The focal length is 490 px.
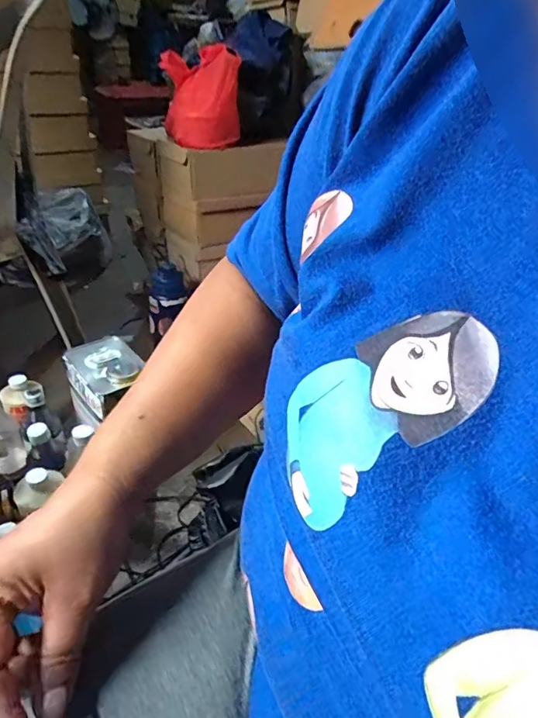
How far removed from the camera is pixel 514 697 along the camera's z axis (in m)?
0.108

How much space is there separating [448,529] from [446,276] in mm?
87

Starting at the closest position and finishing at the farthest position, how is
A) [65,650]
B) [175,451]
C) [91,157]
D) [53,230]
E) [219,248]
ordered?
[65,650], [175,451], [219,248], [53,230], [91,157]

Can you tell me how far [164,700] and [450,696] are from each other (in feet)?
0.637

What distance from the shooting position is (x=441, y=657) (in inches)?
4.90

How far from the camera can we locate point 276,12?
1094mm

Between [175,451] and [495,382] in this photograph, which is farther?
[175,451]

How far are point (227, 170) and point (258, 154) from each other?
0.323ft

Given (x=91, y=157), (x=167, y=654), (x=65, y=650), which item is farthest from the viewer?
(x=91, y=157)

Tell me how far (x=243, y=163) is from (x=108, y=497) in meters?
0.959

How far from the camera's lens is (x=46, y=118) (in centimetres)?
159.3

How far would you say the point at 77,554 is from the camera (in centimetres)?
26.0

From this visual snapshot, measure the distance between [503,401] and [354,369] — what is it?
48mm

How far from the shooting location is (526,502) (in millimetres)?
134

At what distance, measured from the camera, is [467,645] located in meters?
0.119

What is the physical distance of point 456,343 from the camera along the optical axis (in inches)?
6.36

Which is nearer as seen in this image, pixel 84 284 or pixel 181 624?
pixel 181 624

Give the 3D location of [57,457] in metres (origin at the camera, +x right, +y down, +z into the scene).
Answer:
(-0.351, 0.163, 0.811)

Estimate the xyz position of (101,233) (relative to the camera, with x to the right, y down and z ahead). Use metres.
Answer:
(-0.566, -0.425, 1.649)

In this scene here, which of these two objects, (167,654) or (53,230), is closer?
(167,654)

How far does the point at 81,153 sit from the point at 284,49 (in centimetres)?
115.5

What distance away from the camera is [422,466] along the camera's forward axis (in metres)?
0.151

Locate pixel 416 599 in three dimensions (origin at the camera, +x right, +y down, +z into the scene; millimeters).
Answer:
(40, 66, 134)
